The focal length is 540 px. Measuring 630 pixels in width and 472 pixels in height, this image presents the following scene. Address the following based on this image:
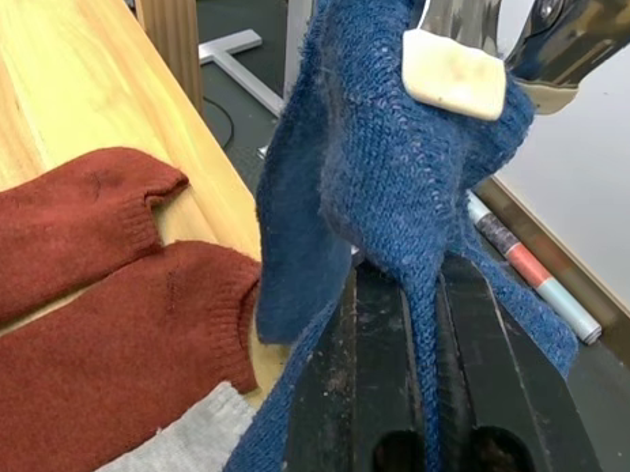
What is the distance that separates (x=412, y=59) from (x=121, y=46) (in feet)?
1.26

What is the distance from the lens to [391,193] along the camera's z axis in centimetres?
8.3

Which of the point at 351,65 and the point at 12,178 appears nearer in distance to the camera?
the point at 351,65

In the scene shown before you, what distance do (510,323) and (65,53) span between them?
0.42 m

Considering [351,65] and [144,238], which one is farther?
[144,238]

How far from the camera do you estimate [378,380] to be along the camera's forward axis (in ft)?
0.21

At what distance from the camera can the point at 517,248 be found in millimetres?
1082

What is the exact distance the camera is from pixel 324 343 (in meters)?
0.07

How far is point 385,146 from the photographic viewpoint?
8.5cm

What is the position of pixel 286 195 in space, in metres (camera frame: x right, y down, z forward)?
(-0.008, -0.012, 0.163)

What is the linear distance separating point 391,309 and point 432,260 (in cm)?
1.2

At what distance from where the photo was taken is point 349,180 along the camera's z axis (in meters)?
0.09

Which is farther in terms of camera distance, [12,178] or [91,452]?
[12,178]

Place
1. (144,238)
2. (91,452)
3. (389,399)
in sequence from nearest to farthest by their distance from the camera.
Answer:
(389,399)
(91,452)
(144,238)

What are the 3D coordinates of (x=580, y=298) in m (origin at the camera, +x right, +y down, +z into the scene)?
(0.542, 0.129, 1.051)

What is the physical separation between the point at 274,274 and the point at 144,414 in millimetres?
95

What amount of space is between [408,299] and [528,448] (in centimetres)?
2.7

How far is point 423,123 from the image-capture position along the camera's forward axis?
0.283ft

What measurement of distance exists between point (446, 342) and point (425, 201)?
2.3 cm

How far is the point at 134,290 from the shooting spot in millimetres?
272

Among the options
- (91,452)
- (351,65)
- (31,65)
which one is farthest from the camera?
(31,65)

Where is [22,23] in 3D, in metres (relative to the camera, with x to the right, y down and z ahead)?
(-0.227, -0.165, 0.423)

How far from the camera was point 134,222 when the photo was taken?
29.4 centimetres
